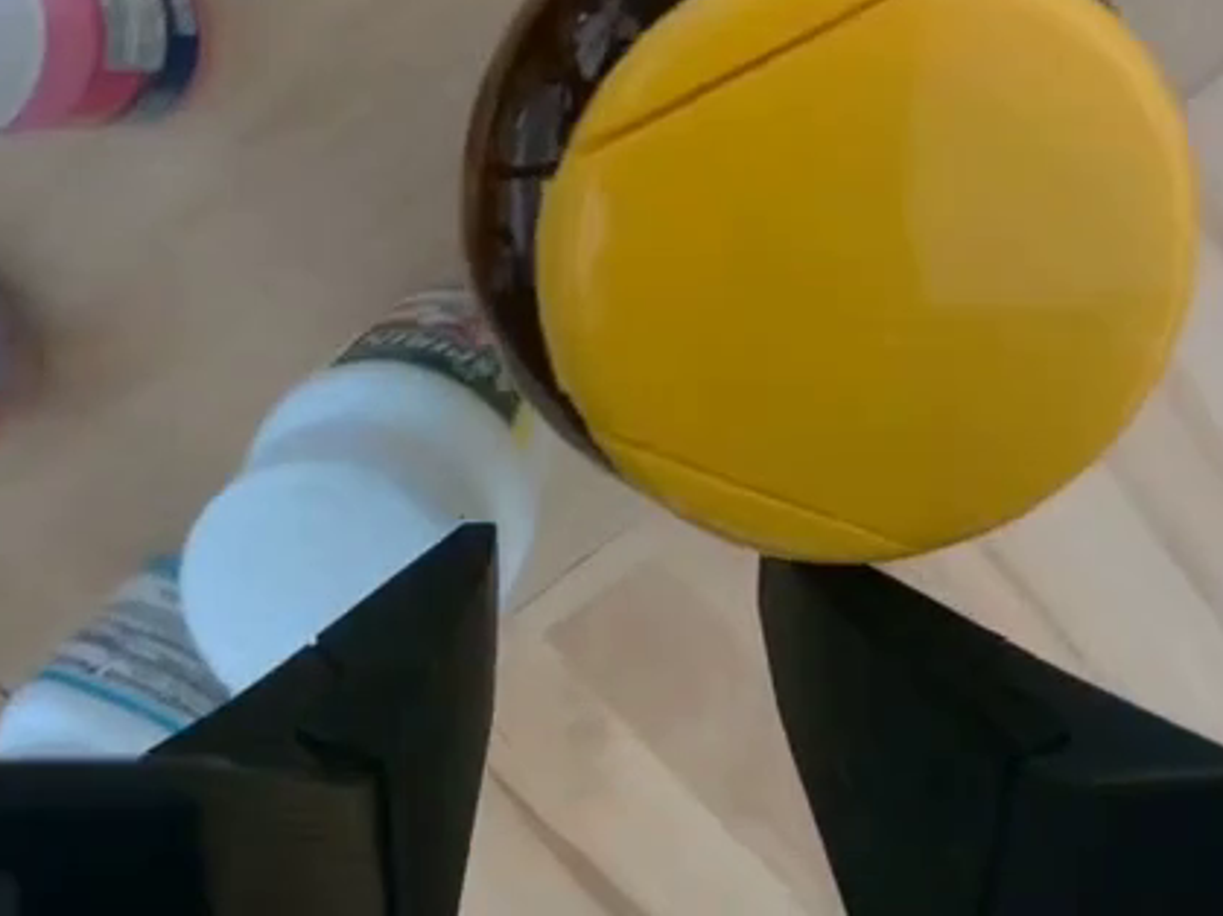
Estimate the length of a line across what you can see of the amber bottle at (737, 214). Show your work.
Actual size ≈ 6.0 cm
Edges: (465, 214), (1192, 214)
Size in the image = 1192 - 465 = 727 px
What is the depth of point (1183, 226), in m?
0.06
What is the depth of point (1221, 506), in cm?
25.5
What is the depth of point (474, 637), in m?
0.09
